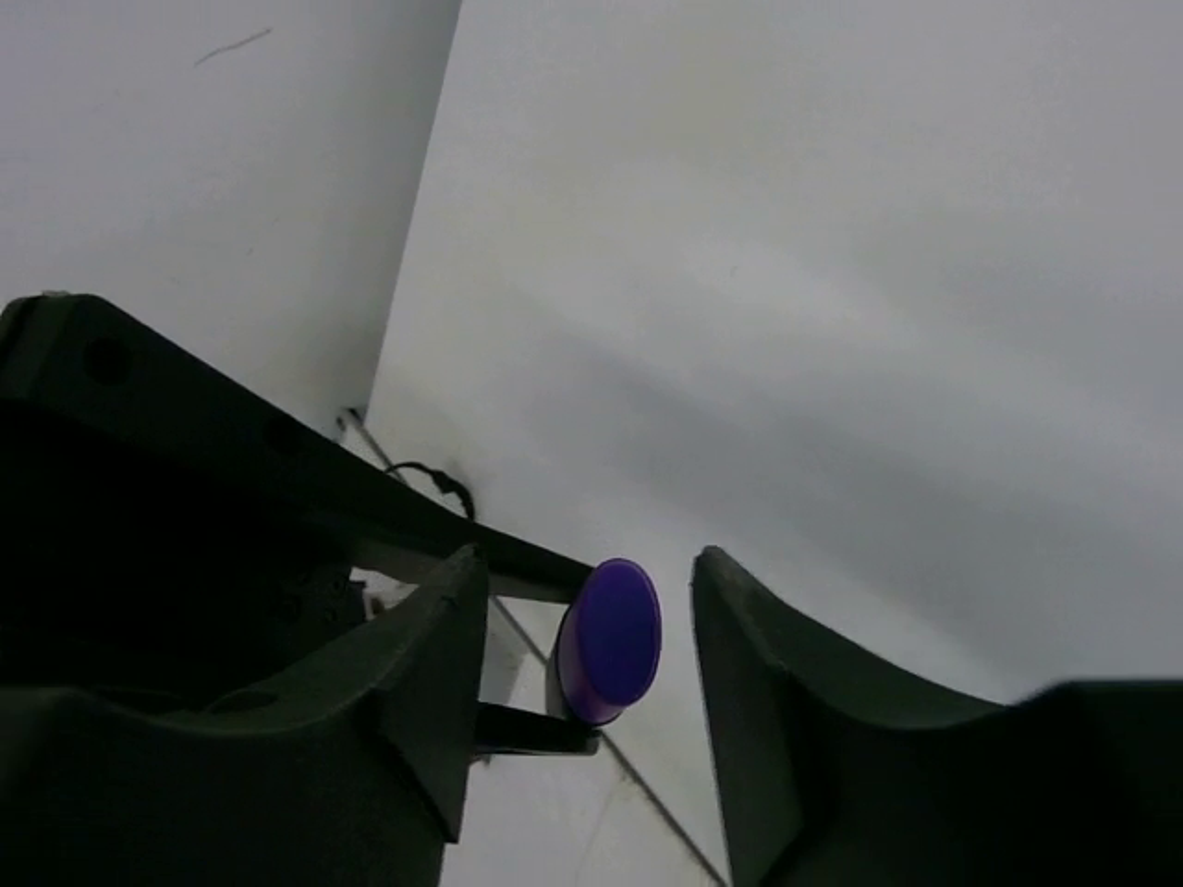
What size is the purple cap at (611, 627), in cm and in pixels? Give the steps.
Actual size ≈ 3.5 cm
Edge pixels: (597, 725), (621, 561)
Size in pixels = √((621 − 597)² + (725 − 561)²) = 166 px
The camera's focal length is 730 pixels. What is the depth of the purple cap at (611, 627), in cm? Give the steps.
Depth = focal length × actual size ÷ size in pixels = 730 × 3.5 ÷ 166 = 15.4 cm
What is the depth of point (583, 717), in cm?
15.1
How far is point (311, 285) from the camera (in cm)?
79.0
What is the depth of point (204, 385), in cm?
13.2
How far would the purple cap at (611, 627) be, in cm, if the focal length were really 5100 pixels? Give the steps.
Depth = focal length × actual size ÷ size in pixels = 5100 × 3.5 ÷ 166 = 107.5 cm
